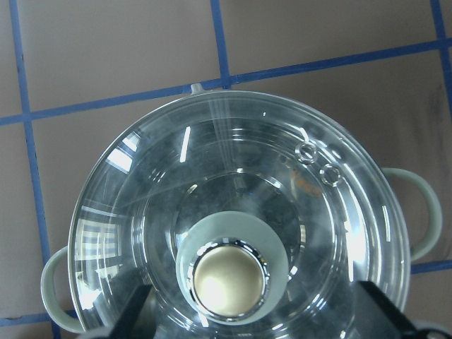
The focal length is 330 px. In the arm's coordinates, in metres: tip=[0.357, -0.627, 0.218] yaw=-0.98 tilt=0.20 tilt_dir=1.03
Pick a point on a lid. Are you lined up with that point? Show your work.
Lid: pixel (259, 246)
Where the gripper would land: (252, 285)
Gap right in the image ≈ 0.004 m
Gap up in the image ≈ 0.018 m
Image right, in the arm's axes = (cos(yaw), sin(yaw)) = (cos(-0.98), sin(-0.98)) = (0.557, -0.830)
Image up, in the arm's axes = (-sin(yaw), cos(yaw)) = (0.830, 0.557)
Move = gap right × image right + gap up × image up = 0.004 × (0.557, -0.830) + 0.018 × (0.830, 0.557) = (0.017, 0.007) m
Target = tip + move = (0.357, -0.627) + (0.017, 0.007) = (0.374, -0.620) m
Distance to move = √(0.017² + 0.007²) = 0.018 m
Lined up (within 0.02 m)? 0.018 < 0.02, so yes
